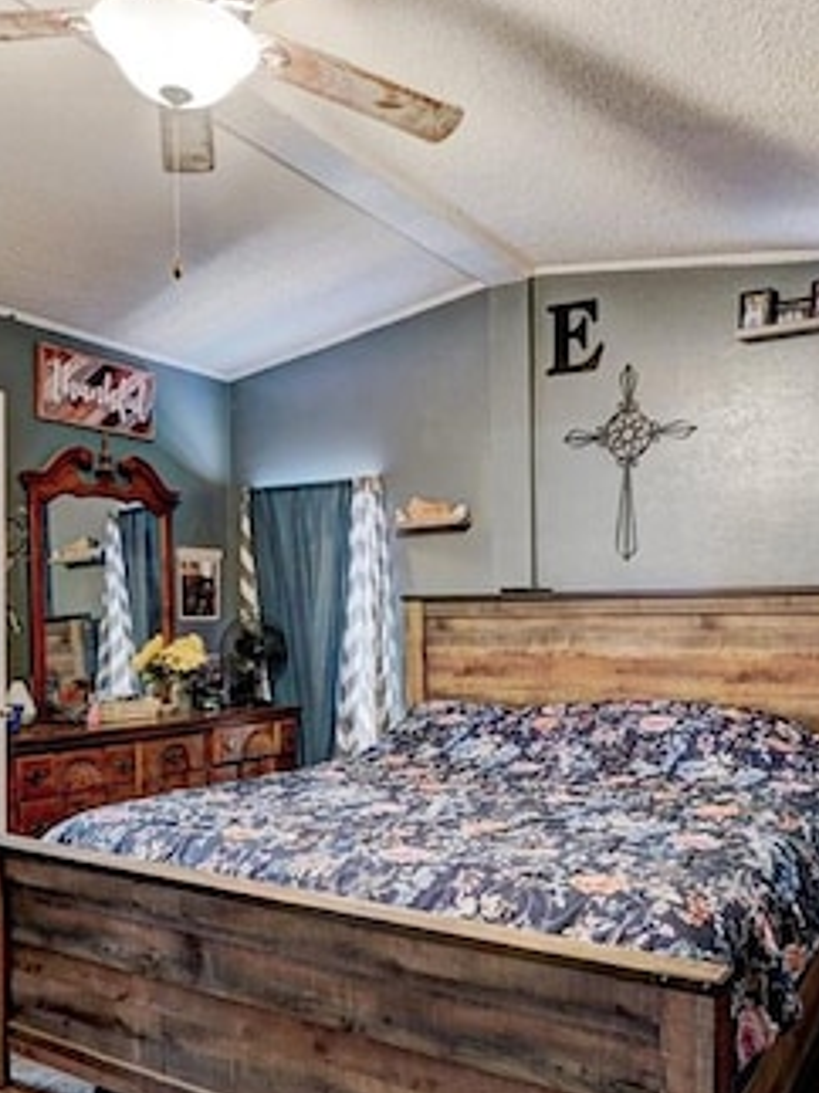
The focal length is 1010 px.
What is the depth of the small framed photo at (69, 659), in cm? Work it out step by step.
Edges: (57, 616), (57, 704)
Real size ~ 38.9 cm
Size in pixels = 704 - 616 = 88 px
Depth = focal length * real size / size in pixels = 1010 * 38.9 / 88 = 446.5 cm
